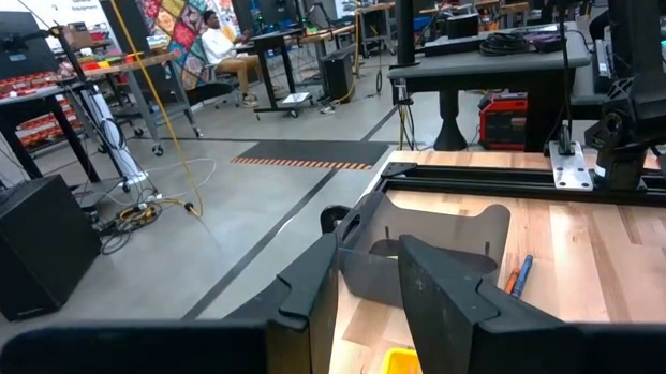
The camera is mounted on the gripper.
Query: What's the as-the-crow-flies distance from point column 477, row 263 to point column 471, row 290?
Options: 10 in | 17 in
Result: 17 in
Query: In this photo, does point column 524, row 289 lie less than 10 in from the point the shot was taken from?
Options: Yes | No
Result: No
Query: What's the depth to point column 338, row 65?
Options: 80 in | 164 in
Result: 164 in
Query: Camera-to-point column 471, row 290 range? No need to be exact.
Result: 3 in.
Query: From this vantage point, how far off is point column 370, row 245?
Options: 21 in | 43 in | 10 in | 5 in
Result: 21 in
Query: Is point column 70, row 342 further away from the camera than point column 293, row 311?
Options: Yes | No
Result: No
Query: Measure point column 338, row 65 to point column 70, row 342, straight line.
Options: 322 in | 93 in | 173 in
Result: 173 in
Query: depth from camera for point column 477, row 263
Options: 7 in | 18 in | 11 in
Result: 18 in
